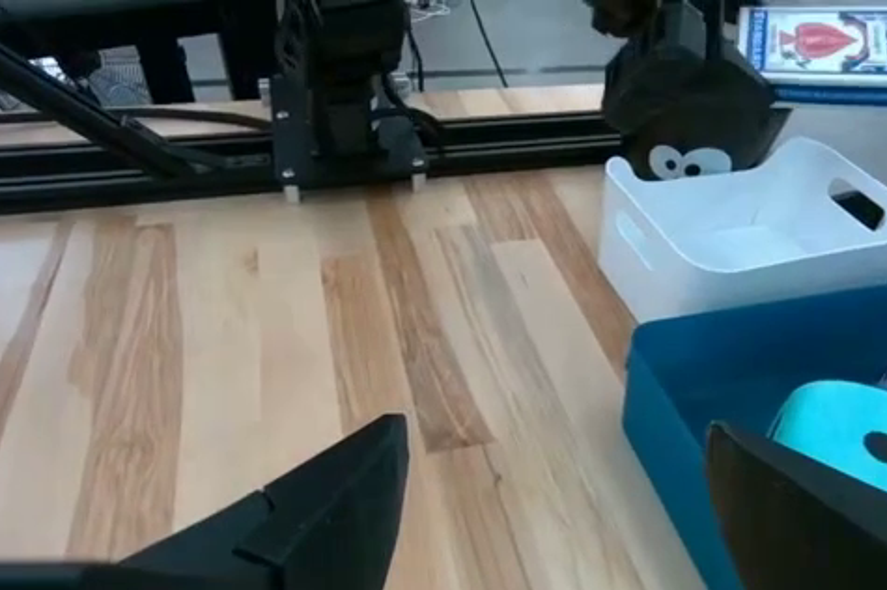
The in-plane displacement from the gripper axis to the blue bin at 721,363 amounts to 126 mm right and 91 mm down.
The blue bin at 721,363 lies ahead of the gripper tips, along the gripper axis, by 253 mm.
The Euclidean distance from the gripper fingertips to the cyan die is 221 mm.
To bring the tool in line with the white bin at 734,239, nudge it right.
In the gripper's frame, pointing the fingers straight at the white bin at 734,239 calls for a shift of 183 mm right and 45 mm down.
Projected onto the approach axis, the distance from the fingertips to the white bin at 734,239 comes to 408 mm.
